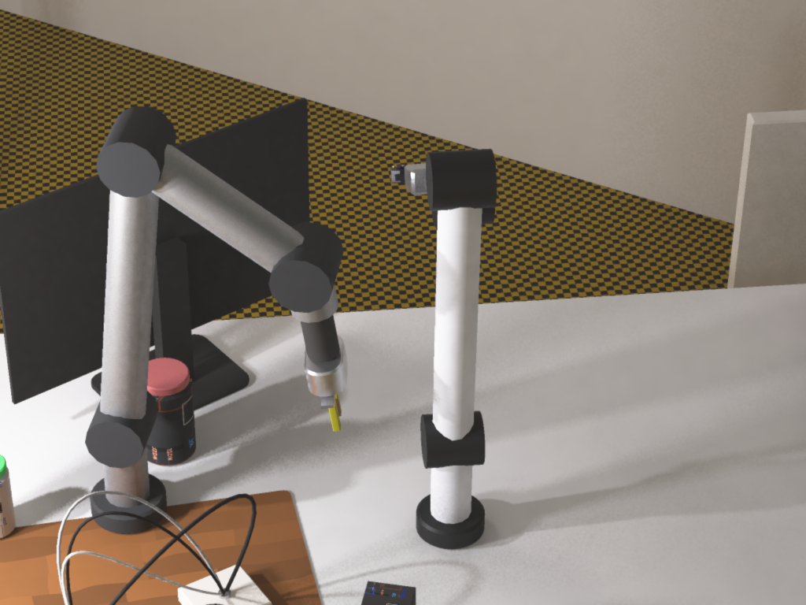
> What is the depth value of the jar at (171, 413)?
The jar at (171, 413) sits about 3.34 m away.
> Where along the depth axis is point (441, 470), counting from the camera?
Around 3.19 m.
> What is the depth value of point (591, 437)?
Somewhere near 3.47 m.
> Depth reading at point (440, 8)?
That's 5.17 m.
> As seen in the photo, which lies farther from the camera: point (268, 172) or point (264, 20)?
Point (264, 20) is further.
> Does point (345, 281) appear closer to the camera than point (412, 398) in this picture? (yes/no)
no
